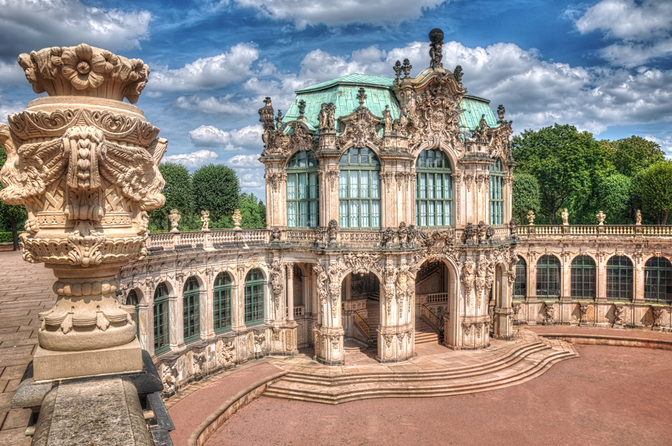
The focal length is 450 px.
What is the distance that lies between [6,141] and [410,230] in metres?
22.3

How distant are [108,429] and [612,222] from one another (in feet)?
173

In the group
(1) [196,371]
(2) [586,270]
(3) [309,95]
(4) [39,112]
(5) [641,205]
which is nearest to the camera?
(4) [39,112]

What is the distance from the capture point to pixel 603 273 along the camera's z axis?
35.3 m

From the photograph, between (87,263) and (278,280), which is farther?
(278,280)

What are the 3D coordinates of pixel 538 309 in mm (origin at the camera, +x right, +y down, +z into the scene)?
(16087, 6833, 36131)

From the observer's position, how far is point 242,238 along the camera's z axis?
2748cm

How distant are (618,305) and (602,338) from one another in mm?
4579

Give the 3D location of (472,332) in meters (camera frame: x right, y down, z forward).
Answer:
(8.72, 7.00, 29.11)

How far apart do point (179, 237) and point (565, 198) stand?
140 ft

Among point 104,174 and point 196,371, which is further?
point 196,371

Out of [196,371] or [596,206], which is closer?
[196,371]

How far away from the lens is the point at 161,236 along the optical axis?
22835mm

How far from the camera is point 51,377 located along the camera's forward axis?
5950 millimetres

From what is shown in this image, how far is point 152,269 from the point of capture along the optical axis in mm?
21632

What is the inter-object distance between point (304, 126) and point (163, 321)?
13530 mm

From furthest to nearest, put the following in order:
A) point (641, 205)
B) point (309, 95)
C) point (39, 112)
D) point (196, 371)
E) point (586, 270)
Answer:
point (641, 205)
point (586, 270)
point (309, 95)
point (196, 371)
point (39, 112)

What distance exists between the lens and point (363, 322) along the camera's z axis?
29.9 m

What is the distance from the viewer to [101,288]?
21.5 ft

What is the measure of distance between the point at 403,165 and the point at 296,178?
665 centimetres

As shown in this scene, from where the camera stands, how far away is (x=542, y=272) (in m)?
36.3

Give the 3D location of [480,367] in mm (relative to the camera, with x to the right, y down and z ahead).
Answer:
(8225, 8183, 25882)

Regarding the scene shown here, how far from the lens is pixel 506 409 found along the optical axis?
21276 millimetres
